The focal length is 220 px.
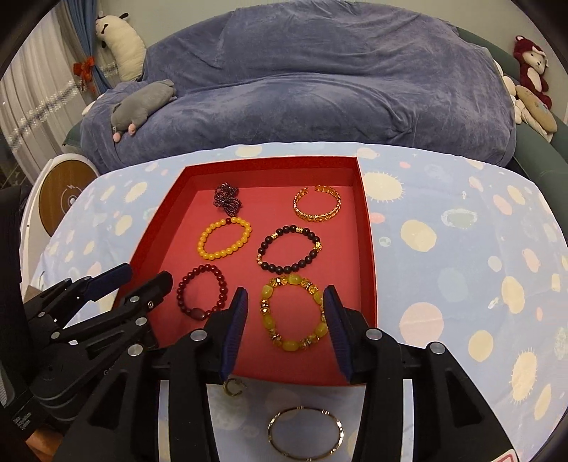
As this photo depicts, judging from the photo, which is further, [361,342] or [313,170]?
[313,170]

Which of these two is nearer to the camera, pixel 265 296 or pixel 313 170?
pixel 265 296

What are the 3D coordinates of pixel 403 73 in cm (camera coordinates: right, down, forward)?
(56.3, -78.6, 70.7)

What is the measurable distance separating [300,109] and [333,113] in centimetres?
11.4

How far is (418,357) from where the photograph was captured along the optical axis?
67 mm

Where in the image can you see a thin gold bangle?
[270, 431]

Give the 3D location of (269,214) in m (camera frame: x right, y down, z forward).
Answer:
(-0.019, -0.031, 0.270)

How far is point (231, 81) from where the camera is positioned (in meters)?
0.944

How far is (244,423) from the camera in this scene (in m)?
0.136

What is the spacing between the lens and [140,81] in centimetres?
101.2

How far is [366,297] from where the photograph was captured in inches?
6.63

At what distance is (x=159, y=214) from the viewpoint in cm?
24.1

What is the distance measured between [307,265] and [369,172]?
0.585 ft

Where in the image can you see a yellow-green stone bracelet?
(266, 291)

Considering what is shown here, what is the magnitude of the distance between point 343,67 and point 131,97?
1074 mm

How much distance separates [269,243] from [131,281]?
0.162m

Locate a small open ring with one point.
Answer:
(233, 387)

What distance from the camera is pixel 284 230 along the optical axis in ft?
0.811

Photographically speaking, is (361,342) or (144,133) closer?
(361,342)

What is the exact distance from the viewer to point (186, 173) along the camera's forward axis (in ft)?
0.948
